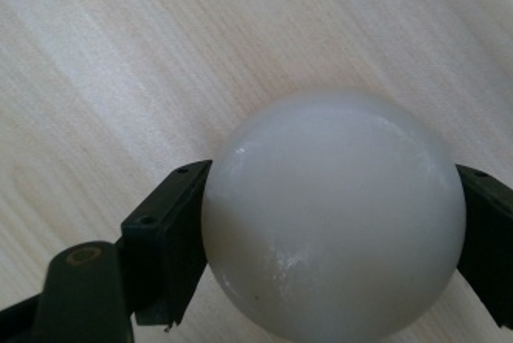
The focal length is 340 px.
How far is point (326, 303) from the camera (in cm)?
7.7
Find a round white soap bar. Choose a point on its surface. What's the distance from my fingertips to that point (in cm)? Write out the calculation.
Where the fingertips would meet: at (319, 176), depth: about 11.2 cm
Round white soap bar: at (332, 216), depth: about 7.4 cm
Ahead = object depth - fingertip depth = 7.4 - 11.2 = -3.8 cm
Right of the fingertips: about 0.0 cm
Down from the fingertips: about 0.7 cm
Distance = sqrt(ahead^2 + right^2 + down^2) = sqrt((-3.8)^2 + 0.0^2 + 0.7^2) = 3.9 cm
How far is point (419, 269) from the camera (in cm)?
7.6
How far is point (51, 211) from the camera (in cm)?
11.5
